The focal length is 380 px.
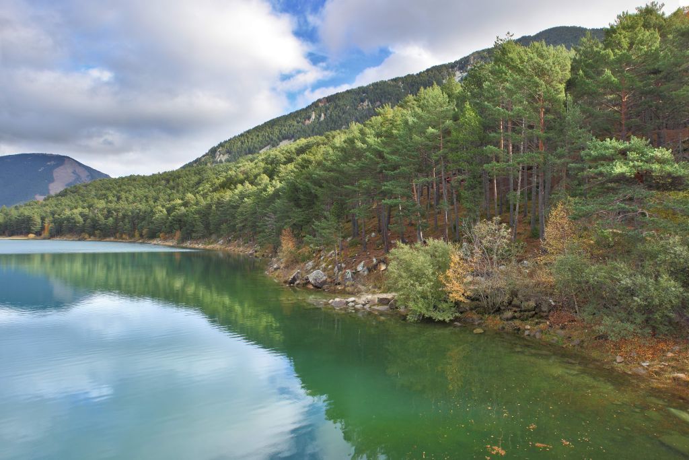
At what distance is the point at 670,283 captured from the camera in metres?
20.4

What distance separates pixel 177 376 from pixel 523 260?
30991 mm

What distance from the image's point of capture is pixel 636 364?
2258 cm

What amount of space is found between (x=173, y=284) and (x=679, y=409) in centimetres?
5795

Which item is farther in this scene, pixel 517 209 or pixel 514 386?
pixel 517 209

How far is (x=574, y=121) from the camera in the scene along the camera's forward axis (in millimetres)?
33812

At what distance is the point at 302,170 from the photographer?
7462 cm

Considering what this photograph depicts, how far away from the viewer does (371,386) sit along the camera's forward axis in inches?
882

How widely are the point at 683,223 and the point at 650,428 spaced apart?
12.1 metres

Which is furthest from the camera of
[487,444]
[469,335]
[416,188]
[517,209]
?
[416,188]

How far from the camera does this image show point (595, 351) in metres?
25.3

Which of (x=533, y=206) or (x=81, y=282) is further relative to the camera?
(x=81, y=282)

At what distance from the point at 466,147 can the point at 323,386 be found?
1384 inches

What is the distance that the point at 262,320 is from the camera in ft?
123

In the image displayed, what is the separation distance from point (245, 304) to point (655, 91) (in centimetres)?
4536

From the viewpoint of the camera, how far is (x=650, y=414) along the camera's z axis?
17.4 meters

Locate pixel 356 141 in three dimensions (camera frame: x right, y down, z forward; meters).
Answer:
(1.67, -12.51, 54.53)

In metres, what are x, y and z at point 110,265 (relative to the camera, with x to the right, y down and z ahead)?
(-48.75, 7.41, 79.88)

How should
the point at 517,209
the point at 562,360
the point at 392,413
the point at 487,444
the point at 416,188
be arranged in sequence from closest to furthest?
the point at 487,444, the point at 392,413, the point at 562,360, the point at 517,209, the point at 416,188

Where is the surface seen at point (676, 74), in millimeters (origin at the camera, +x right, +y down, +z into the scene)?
(28467, -13325, 32938)

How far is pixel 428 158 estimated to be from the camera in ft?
155

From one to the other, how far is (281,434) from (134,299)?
3770 cm

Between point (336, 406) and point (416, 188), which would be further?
point (416, 188)
